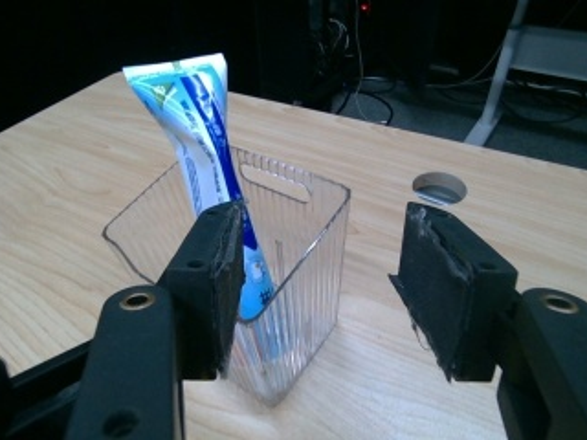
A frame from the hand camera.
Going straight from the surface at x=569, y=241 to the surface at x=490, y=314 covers 31 centimeters.
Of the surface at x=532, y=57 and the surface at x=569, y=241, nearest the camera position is the surface at x=569, y=241.
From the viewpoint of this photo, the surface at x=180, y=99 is 22 centimeters away.
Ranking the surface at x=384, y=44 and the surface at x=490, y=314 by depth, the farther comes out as the surface at x=384, y=44.
